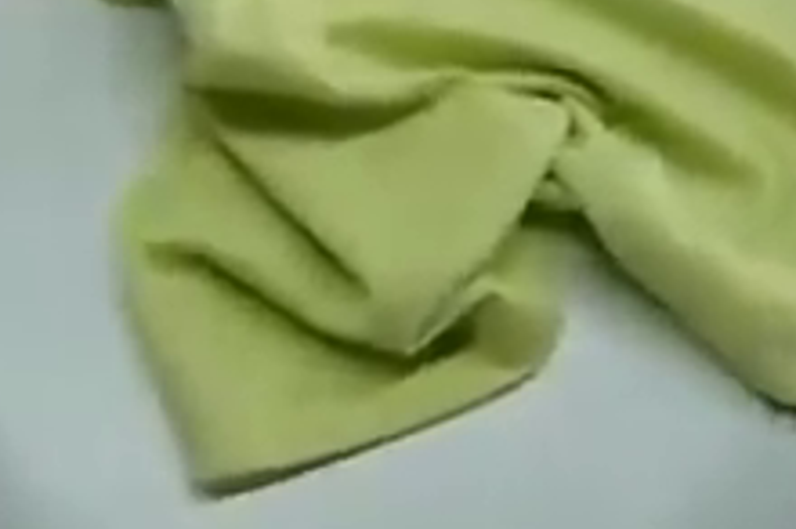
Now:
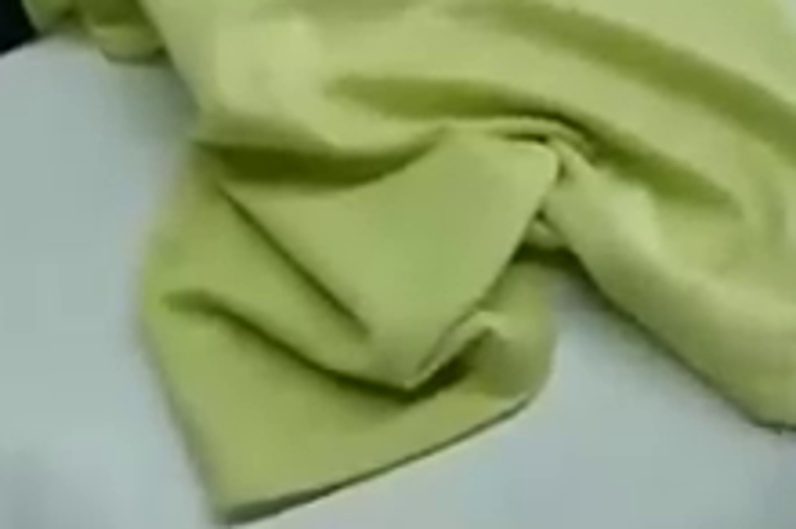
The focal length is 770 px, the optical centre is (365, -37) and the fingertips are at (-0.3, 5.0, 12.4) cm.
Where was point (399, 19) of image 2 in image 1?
out of view
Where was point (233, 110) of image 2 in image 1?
[230, 50]
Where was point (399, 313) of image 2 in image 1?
[399, 273]
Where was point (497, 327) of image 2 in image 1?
[502, 293]
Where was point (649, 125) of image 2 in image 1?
[663, 87]
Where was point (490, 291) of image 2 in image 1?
[495, 254]
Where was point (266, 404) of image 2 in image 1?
[254, 367]
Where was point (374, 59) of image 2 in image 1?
[379, 6]
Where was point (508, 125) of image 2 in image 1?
[517, 80]
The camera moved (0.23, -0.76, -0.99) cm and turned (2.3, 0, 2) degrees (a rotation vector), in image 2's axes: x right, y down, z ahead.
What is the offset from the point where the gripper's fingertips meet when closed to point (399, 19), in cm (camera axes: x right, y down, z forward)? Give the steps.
Same point in image 1: out of view, so can't triangulate
Estimated depth: about 25.5 cm
Right of the camera = (x - centre x) * depth / focal length = (399 - 365) * 25.5 / 770 = 1.1 cm
Down from the camera = (y - centre y) * depth / focal length = (19 - (-37)) * 25.5 / 770 = 1.9 cm
From the fingertips = (right, down, depth) - fingertips = (1.1, 1.9, 25.5) - (-0.3, 5.0, 12.4) = (1.4, -3.1, 13.1) cm
Between the fingers? no
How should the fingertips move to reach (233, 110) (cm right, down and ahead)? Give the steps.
Same point in image 1: (230, 50)
Lens distortion: too large to triangulate
Estimated depth: about 19.0 cm
Right of the camera = (x - centre x) * depth / focal length = (233 - 365) * 19.0 / 770 = -3.3 cm
Down from the camera = (y - centre y) * depth / focal length = (110 - (-37)) * 19.0 / 770 = 3.6 cm
From the fingertips = (right, down, depth) - fingertips = (-3.3, 3.6, 19.0) - (-0.3, 5.0, 12.4) = (-3.0, -1.4, 6.6) cm
Between the fingers? no
